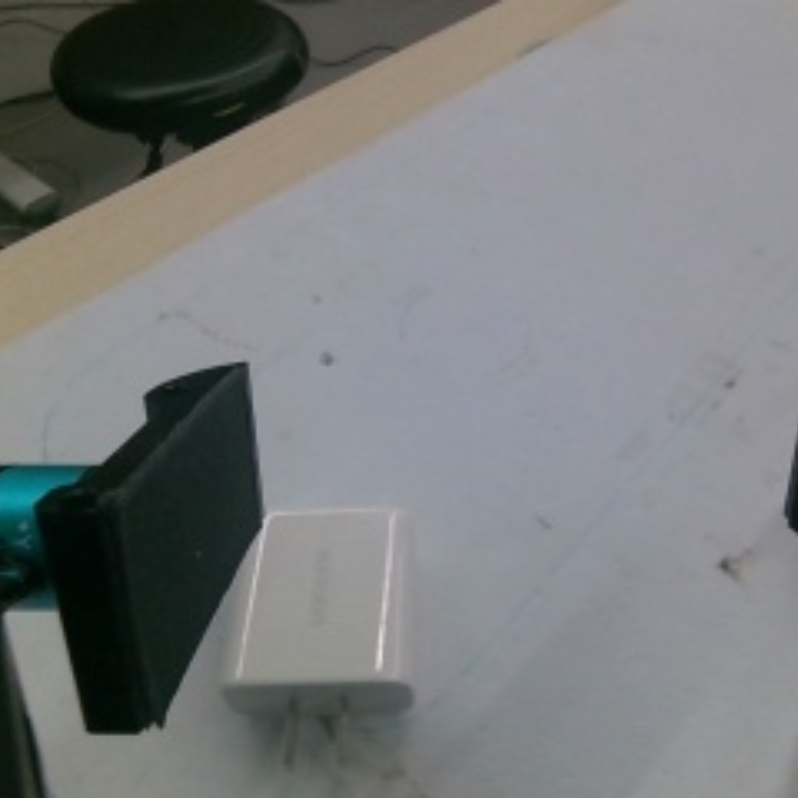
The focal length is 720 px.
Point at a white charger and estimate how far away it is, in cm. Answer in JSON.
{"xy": [317, 663], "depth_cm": 17.3}
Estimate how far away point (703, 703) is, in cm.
19.7
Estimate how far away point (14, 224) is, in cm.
132.7
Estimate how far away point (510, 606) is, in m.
0.21
